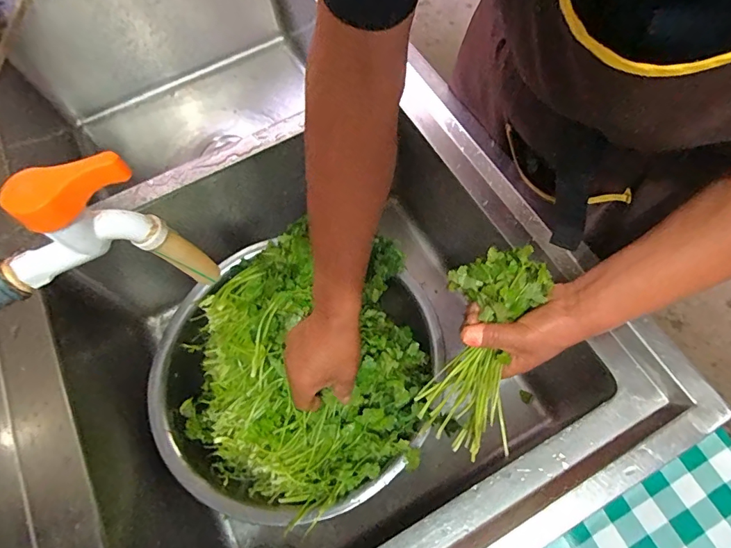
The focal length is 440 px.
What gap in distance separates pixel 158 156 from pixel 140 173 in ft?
0.166

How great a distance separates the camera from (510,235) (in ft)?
1.747

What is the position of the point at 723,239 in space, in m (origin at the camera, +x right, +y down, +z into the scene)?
(0.293, -0.027, 0.336)

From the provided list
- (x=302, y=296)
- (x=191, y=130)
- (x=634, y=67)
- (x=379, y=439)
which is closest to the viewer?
(x=634, y=67)

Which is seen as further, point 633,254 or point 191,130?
point 191,130

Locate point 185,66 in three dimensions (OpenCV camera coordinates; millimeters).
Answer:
(-389, -450, 1039)

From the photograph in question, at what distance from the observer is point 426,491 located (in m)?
0.608

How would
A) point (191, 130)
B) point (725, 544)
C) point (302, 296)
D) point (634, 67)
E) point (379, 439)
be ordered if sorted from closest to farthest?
point (634, 67), point (725, 544), point (379, 439), point (302, 296), point (191, 130)

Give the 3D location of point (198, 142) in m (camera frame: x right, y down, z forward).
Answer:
(-0.346, -0.272, 0.985)

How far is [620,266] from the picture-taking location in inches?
15.61

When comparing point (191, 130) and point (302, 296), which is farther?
point (191, 130)

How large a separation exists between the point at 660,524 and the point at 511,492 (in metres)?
0.158

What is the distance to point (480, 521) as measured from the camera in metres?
0.395

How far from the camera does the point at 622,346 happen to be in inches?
17.74

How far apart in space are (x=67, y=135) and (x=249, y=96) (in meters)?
0.377

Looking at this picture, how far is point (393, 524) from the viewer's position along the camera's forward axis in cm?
58.8

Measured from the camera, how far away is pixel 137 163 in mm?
968

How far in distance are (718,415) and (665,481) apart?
3.41 inches

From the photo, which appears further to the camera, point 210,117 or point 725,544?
point 210,117

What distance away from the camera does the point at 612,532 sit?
0.403 meters

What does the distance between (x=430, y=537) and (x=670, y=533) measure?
24.3 centimetres

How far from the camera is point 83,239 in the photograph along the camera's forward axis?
0.288 metres

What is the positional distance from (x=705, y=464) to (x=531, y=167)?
37.8 centimetres
